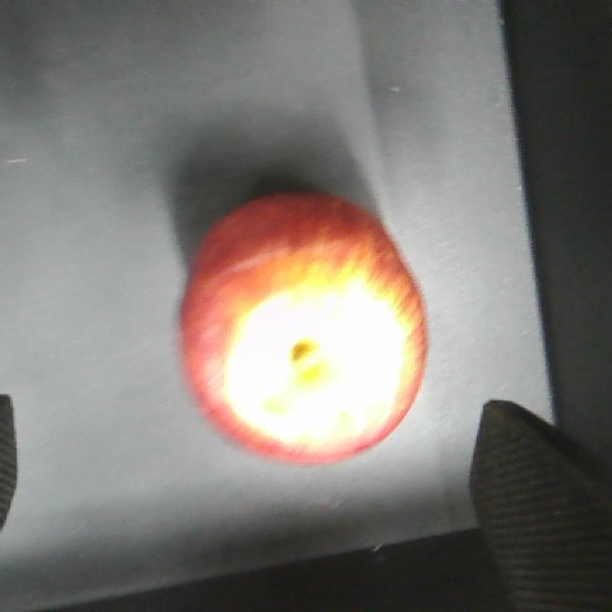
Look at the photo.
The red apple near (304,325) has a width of 6.8 centimeters.
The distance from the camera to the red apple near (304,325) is 16.5 centimeters.
